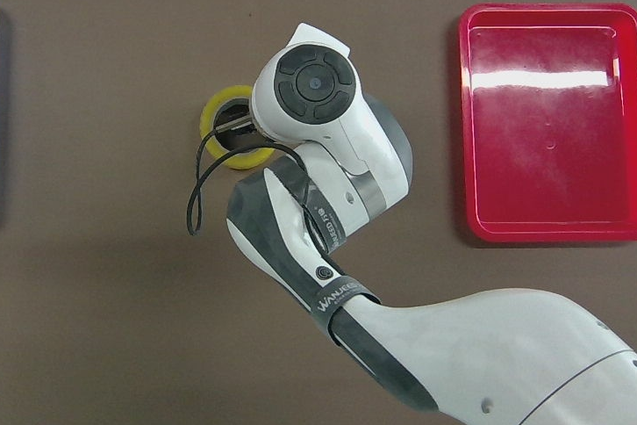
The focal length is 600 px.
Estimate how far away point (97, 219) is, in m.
0.848
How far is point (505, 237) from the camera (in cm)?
81.7
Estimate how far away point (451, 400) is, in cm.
40.3
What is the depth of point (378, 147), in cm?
52.4
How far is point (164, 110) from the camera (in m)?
0.865
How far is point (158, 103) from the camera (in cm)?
86.6
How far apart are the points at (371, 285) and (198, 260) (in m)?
0.244
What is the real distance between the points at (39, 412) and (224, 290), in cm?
29.7
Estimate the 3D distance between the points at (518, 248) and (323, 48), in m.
0.509
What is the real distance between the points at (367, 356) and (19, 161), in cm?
59.5
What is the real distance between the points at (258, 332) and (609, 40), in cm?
65.2
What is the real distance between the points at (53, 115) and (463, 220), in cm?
60.0
